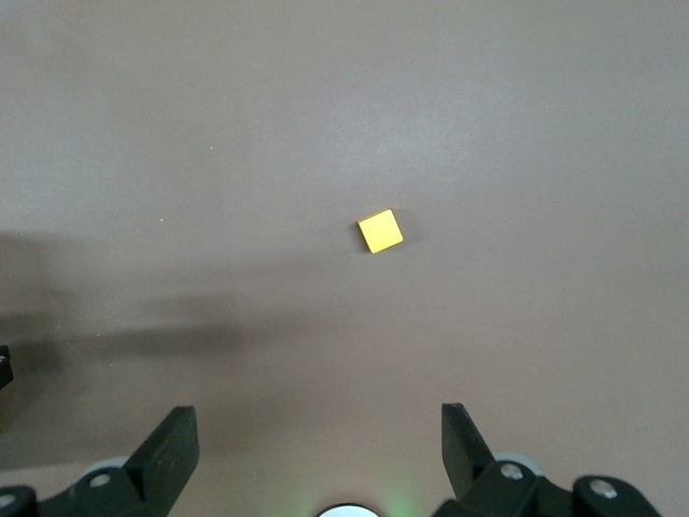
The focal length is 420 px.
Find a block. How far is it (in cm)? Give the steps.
Position in the image: (380, 231)
Opposite edges: (373, 214), (388, 248)
Size in pixels = √((388 - 373)² + (248 - 214)²) = 37 px
True size ≈ 5.4 cm
Distance from the camera = focal length × true size / size in pixels = 420 × 5.4 / 37 = 61.3 cm
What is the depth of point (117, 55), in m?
0.609
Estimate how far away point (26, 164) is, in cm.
63.2
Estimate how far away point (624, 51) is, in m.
0.616
